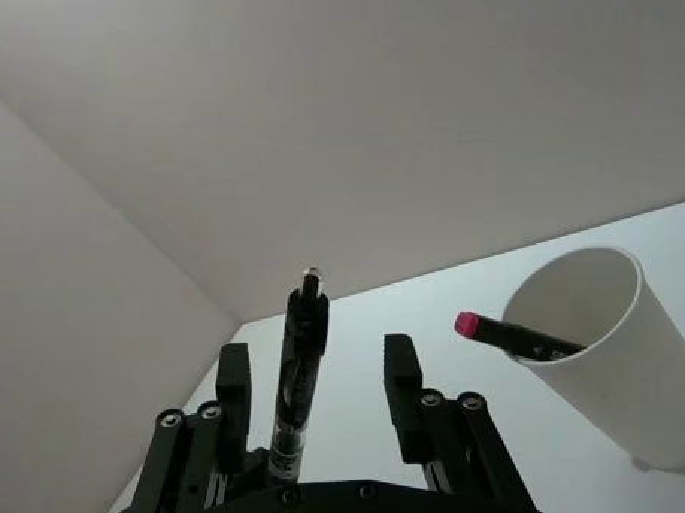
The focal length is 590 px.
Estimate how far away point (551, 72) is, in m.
0.479
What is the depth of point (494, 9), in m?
0.466
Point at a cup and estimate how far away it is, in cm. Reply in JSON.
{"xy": [636, 381], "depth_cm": 29.9}
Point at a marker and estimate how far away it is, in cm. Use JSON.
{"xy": [520, 340], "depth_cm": 32.5}
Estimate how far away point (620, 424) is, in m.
0.319
